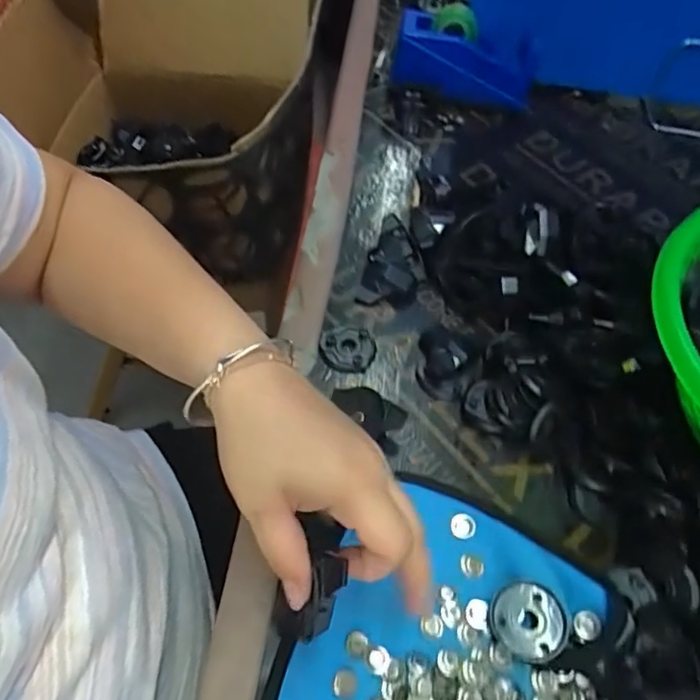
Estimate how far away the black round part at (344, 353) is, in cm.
43.9
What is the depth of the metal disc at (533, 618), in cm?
32.7
